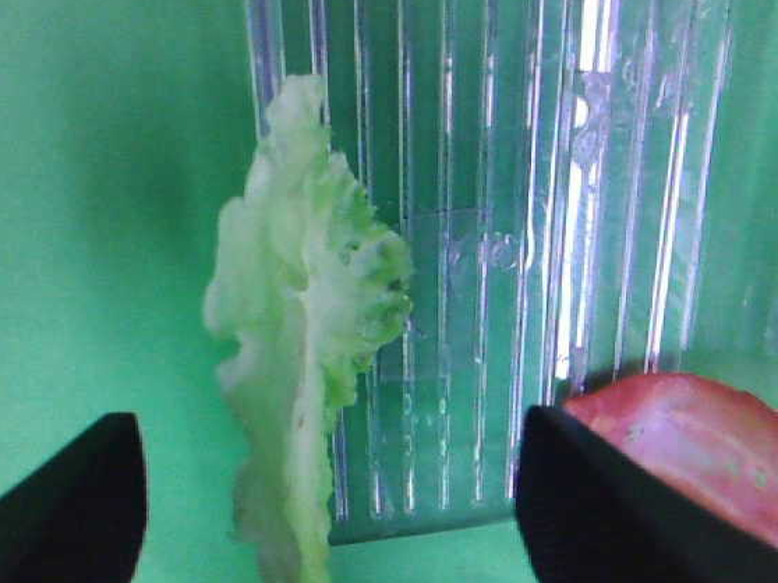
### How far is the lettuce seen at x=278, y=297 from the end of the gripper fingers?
The lettuce seen at x=278, y=297 is 35mm away.

